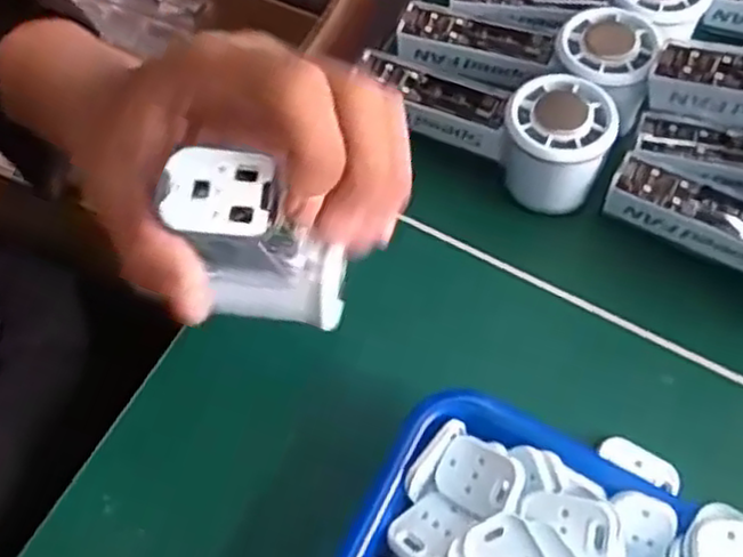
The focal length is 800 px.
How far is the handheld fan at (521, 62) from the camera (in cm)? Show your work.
Endpoints: (409, 5), (649, 81)
Actual span ~ 15.3 cm
Span in pixels = sqrt((649 - 409)**2 + (81 - 5)**2) = 252 px
Depth = focal length * actual span / span in pixels = 800 * 15.3 / 252 = 48.6 cm
